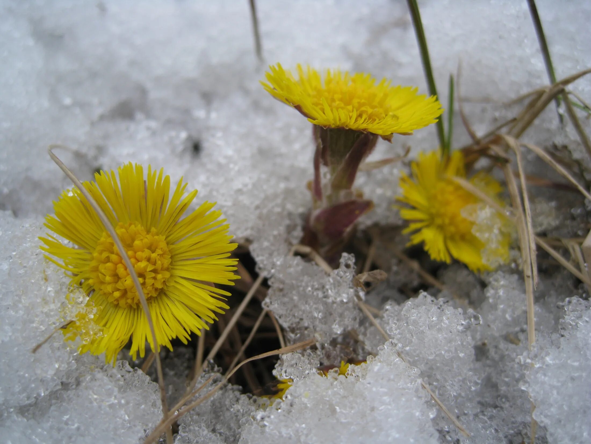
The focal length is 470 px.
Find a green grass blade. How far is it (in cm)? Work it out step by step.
Pixel: (450, 118)
Endpoints: (447, 155), (452, 75)
Size in pixels = √((452 − 447)² + (155 − 75)²) = 80 px
True size ≈ 1.5 cm
Depth = focal length × true size / size in pixels = 470 × 1.5 / 80 = 8.8 cm
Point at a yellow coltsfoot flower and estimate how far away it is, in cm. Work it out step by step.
Pixel: (150, 253)
Endpoints: (83, 184), (199, 331)
Size in pixels = √((199 − 83)² + (331 − 184)²) = 187 px
True size ≈ 2.7 cm
Depth = focal length × true size / size in pixels = 470 × 2.7 / 187 = 6.8 cm
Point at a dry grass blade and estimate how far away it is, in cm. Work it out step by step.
Pixel: (522, 246)
Endpoints: (497, 147), (533, 344)
Size in pixels = √((533 − 497)² + (344 − 147)²) = 200 px
True size ≈ 3.2 cm
Depth = focal length × true size / size in pixels = 470 × 3.2 / 200 = 7.5 cm
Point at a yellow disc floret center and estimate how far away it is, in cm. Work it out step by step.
Pixel: (140, 258)
Endpoints: (100, 292), (163, 235)
Size in pixels = √((163 − 100)² + (292 − 235)²) = 85 px
True size ≈ 1.2 cm
Depth = focal length × true size / size in pixels = 470 × 1.2 / 85 = 6.6 cm
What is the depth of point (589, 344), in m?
0.065
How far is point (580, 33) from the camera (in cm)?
9.3
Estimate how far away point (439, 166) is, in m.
0.090
